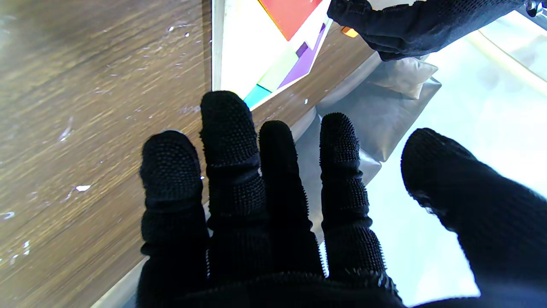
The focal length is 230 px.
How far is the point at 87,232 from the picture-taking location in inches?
8.52

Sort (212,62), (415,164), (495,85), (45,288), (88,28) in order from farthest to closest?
(495,85), (45,288), (212,62), (88,28), (415,164)

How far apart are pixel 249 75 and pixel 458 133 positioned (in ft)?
2.425

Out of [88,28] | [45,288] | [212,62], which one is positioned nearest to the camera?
[88,28]

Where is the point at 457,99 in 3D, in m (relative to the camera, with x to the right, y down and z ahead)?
(0.561, -0.164, 0.732)

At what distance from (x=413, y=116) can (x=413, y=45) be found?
578mm

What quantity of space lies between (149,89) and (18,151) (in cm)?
7.4

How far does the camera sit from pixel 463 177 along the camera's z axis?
62 mm

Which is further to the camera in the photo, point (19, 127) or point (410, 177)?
point (19, 127)

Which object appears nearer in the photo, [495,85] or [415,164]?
[415,164]

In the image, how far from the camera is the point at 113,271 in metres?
0.333

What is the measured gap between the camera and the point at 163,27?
0.430ft

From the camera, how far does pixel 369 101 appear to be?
0.708 m

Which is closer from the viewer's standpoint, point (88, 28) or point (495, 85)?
point (88, 28)

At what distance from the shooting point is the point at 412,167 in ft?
0.243

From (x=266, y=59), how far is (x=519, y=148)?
0.863 metres

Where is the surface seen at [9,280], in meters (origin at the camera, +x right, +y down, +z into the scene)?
(-0.214, 0.102, 0.180)

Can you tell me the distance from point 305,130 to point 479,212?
0.555 m

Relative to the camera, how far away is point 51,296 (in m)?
0.247

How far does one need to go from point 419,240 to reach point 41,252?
26.14 inches

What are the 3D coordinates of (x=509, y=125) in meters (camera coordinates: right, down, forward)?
(0.710, -0.081, 0.708)

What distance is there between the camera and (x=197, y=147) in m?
0.260

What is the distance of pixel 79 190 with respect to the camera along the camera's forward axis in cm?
17.1
